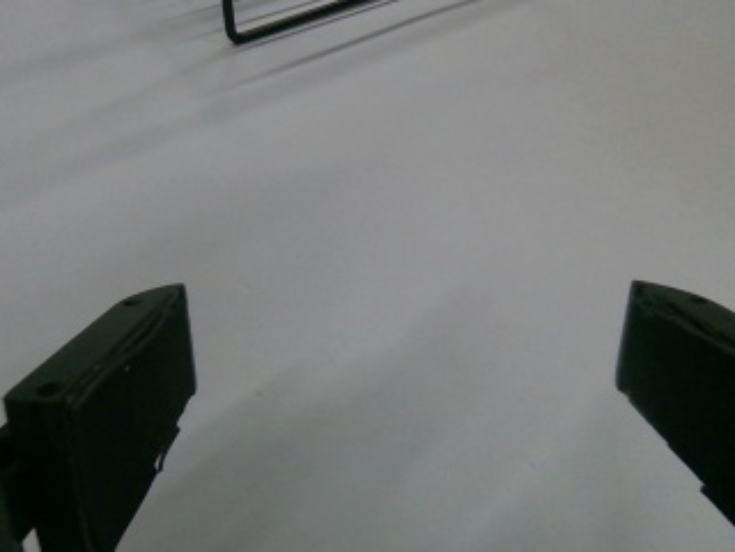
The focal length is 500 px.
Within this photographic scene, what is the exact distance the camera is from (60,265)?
0.145 metres

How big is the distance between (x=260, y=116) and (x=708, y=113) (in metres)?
0.205

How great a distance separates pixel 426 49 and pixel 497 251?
0.394ft

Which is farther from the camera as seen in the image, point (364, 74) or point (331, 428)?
point (364, 74)

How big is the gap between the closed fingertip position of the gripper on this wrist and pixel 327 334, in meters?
0.036

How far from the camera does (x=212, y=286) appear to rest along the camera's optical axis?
0.147m

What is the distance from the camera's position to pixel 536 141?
0.206 m

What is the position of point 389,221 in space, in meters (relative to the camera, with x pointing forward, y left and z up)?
(0.171, -0.007, 0.018)

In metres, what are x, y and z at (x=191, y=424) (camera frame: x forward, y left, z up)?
(0.124, 0.044, -0.037)

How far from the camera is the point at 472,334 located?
0.149 metres

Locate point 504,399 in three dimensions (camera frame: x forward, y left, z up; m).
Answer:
(0.139, -0.038, -0.034)

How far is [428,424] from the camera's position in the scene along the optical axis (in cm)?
13.2

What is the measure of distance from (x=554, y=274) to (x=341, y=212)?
0.074 m

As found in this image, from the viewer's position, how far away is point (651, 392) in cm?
8.5

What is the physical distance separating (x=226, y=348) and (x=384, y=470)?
53mm

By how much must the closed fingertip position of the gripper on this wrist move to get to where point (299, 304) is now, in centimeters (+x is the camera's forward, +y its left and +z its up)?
(3.4, 2.7, -0.1)

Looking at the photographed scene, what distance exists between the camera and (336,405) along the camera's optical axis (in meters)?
0.131

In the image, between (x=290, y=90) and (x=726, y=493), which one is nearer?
(x=726, y=493)

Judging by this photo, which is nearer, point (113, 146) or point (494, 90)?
point (113, 146)

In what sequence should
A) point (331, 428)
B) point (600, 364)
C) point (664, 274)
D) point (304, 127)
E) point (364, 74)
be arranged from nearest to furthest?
point (331, 428) → point (600, 364) → point (664, 274) → point (304, 127) → point (364, 74)

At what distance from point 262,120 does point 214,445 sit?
0.124 metres

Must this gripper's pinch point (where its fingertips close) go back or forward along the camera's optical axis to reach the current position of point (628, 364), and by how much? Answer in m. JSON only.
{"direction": "back", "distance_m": 0.024}

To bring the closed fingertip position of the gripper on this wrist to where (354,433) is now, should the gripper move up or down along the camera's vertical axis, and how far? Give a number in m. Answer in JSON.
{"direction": "down", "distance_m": 0.033}

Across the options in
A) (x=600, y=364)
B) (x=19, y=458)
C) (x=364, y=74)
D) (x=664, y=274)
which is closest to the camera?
(x=19, y=458)

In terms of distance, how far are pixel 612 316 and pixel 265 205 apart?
0.118 metres

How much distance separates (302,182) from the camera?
0.577ft

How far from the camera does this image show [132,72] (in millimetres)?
199
